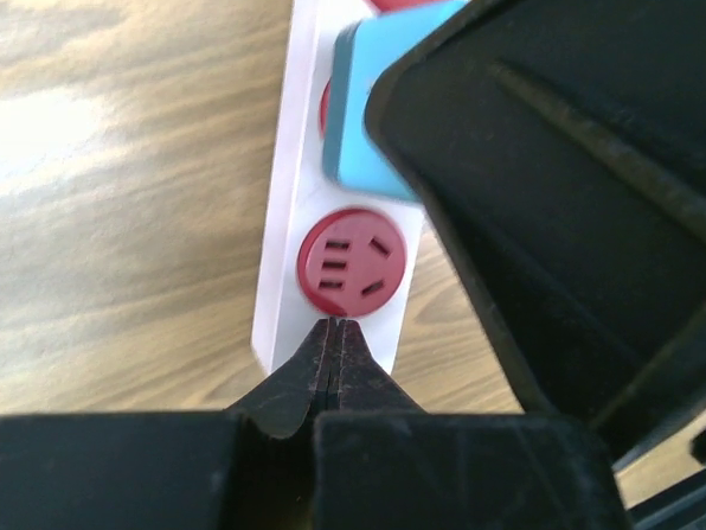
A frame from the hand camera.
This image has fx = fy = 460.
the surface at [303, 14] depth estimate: 5 inches
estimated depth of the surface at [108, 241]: 6 inches
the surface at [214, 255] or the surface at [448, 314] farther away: The surface at [448, 314]
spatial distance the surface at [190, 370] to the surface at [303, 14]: 5 inches
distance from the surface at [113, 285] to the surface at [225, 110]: 3 inches
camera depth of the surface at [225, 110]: 6 inches
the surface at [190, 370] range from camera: 7 inches
